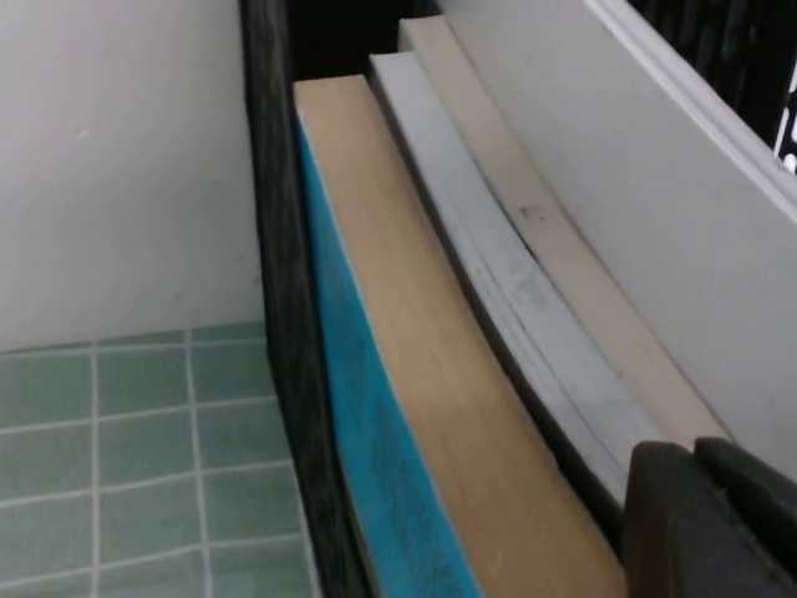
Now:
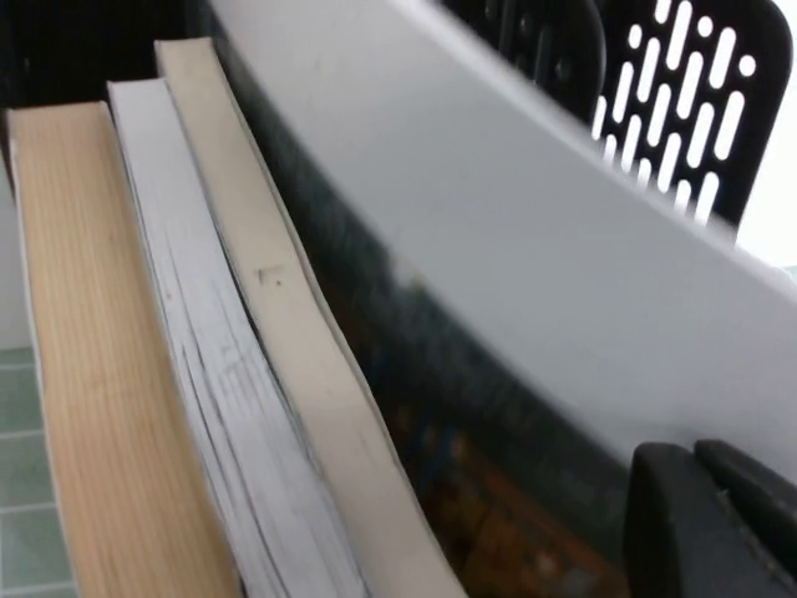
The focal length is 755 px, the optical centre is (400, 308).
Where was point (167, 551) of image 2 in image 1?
[493, 432]
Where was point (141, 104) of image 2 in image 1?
[401, 72]
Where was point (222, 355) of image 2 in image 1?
[511, 276]
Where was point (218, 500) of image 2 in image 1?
[533, 390]
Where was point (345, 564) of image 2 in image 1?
hidden
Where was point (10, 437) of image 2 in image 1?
[214, 407]
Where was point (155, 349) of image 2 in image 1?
[446, 274]
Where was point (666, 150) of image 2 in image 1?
out of view
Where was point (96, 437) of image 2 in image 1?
[415, 342]
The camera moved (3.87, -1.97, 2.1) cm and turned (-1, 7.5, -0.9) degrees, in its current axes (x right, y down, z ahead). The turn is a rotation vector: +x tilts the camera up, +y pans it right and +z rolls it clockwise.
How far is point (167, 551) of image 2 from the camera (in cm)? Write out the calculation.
Match in image 1: (493, 432)
Lens distortion: small
With the camera's turn undone = (493, 432) rotated by (1, -7.5, 0.9) degrees = (392, 418)
Disparity in x = 392 - 167 = 225 px
Pixels from centre = 392 - 400 = -8 px
Depth = (focal length * move right - pixels from centre * move ahead) / disparity = (755 * 3.87 - (-8) * 2.1) / 225 = (2921.85 - (-16.8)) / 225 = 2938.65 / 225 = 13.1 cm
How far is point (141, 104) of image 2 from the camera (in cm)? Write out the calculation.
Match in image 1: (401, 72)
Lens distortion: small
With the camera's turn undone = (401, 72) rotated by (1, -7.5, 0.9) degrees = (305, 55)
Disparity in x = 305 - 141 = 164 px
Pixels from centre = 305 - 400 = -95 px
Depth = (focal length * move right - pixels from centre * move ahead) / disparity = (755 * 3.87 - (-95) * 2.1) / 164 = (2921.85 - (-199.5)) / 164 = 3121.35 / 164 = 19.0 cm
